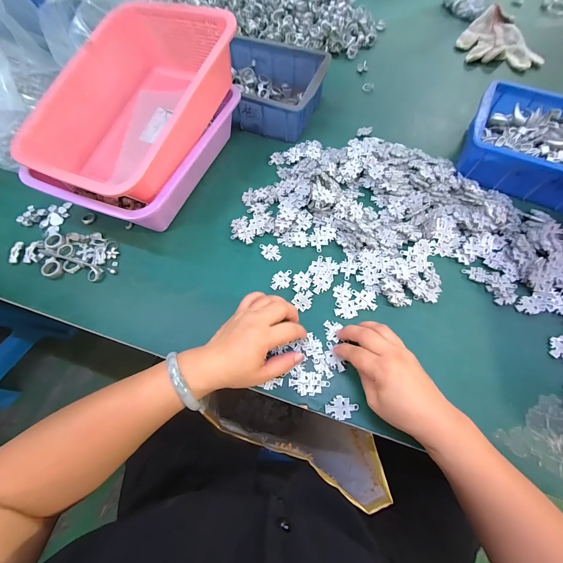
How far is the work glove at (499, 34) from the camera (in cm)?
59.1
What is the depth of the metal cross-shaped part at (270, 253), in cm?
39.0
